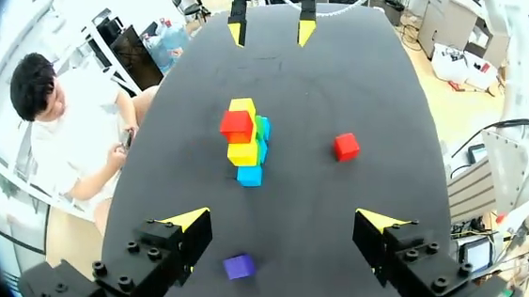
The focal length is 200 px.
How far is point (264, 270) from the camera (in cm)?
23.9
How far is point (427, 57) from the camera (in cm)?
149.7
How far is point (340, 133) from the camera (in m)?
0.335
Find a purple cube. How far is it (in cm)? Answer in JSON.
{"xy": [240, 266], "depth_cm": 22.0}
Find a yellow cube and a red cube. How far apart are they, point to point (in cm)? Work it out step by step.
Yellow cube: pixel (240, 102), depth ≈ 28.0 cm
Red cube: pixel (346, 145), depth ≈ 29.1 cm
Difference across the image ≈ 17.1 cm
Depth difference = 29.1 − 28.0 = 1.1 cm
Straight-line distance = √(difference across the image² + depth difference²) = √(17.1² + 1.1²) = 17.1 cm
